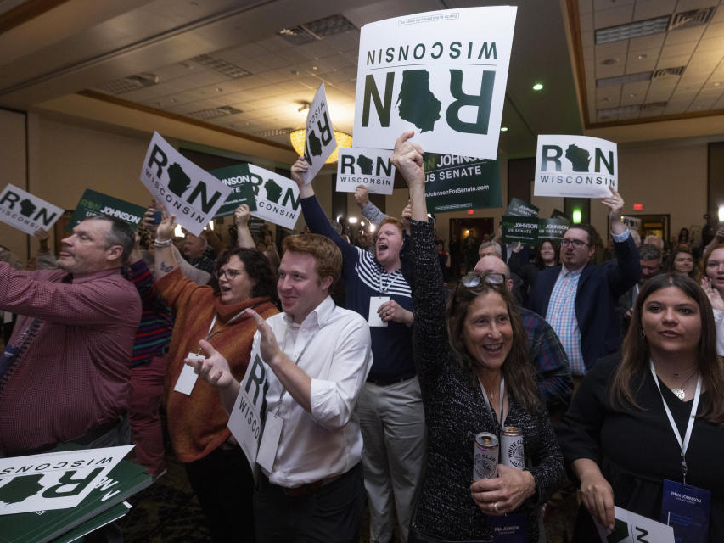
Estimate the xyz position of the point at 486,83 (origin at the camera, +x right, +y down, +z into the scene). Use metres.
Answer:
(0.46, -0.69, 1.72)

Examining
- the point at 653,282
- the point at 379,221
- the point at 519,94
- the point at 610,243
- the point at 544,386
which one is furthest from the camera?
the point at 610,243

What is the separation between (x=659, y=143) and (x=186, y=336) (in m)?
15.1

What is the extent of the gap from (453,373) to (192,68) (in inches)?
333

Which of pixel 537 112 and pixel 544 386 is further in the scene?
pixel 537 112

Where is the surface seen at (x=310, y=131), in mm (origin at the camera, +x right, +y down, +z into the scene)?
(-277, -750, 2540)

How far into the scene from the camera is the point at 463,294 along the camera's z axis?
163cm

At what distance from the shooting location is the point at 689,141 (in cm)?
1296

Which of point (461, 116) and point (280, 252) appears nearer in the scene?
point (461, 116)

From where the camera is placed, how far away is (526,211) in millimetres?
5958

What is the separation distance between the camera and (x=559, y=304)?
307cm

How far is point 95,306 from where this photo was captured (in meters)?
1.84

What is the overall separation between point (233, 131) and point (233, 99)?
282 cm

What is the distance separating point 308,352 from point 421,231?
0.55m

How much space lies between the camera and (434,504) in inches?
57.1

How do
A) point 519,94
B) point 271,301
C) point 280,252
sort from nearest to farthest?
point 271,301, point 519,94, point 280,252

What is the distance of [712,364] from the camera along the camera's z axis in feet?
4.67

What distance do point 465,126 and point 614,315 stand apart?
1.89 m

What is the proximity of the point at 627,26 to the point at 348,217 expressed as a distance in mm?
11240

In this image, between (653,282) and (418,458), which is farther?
(418,458)

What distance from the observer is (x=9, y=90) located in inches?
326

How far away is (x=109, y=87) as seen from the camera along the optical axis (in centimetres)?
956

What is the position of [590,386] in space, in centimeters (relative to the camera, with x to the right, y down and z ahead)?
(78, 39, 158)
